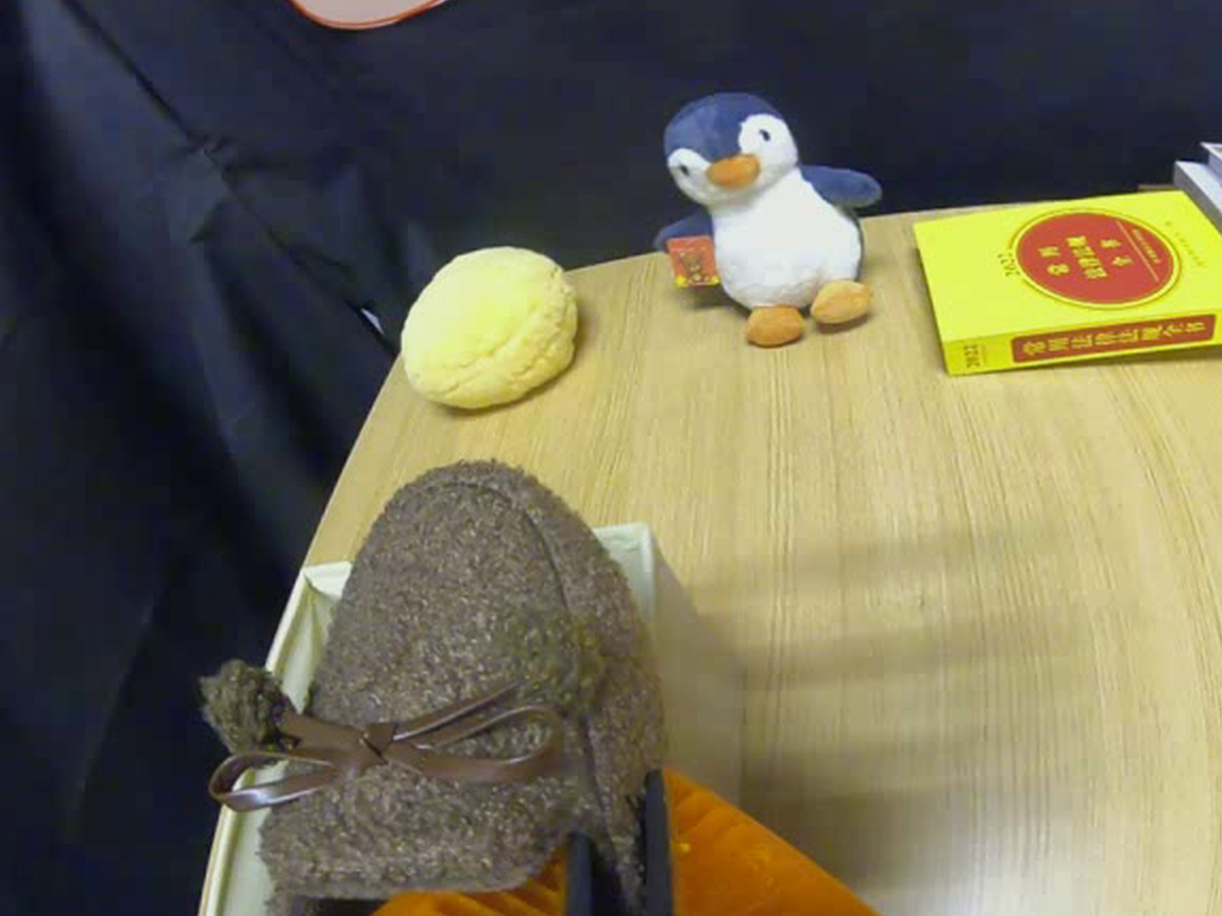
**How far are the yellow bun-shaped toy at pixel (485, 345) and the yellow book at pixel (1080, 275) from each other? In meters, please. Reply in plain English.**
Somewhere around 0.470 m.

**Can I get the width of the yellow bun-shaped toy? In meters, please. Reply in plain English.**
Roughly 0.152 m.

